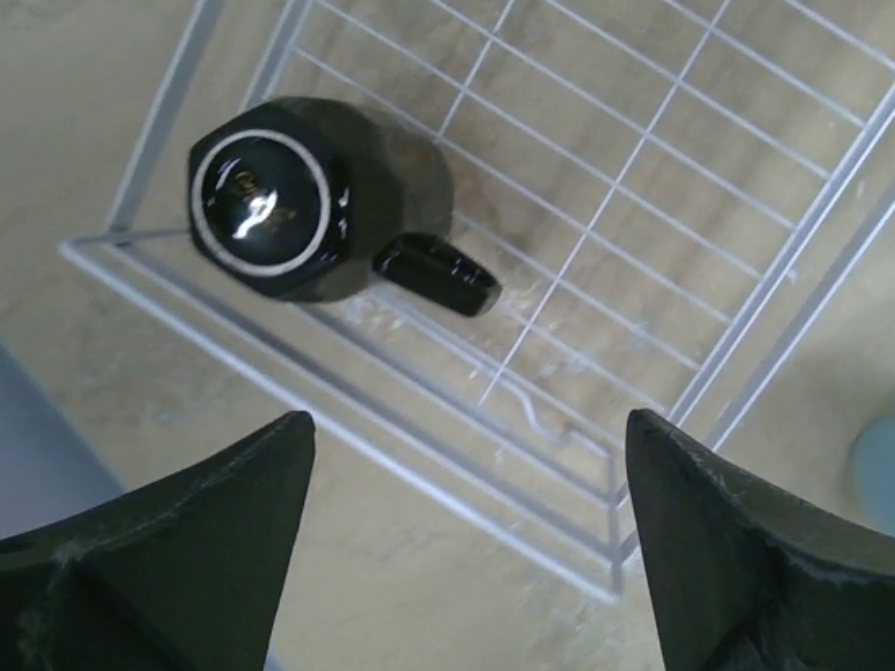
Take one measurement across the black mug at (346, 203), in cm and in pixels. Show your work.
True size ≈ 6.8 cm
Edge pixels: (339, 298), (354, 107)
Size in pixels = √((354 − 339)² + (298 − 107)²) = 192 px
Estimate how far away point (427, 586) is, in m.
0.404
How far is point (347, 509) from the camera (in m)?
0.400
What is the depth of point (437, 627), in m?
0.408
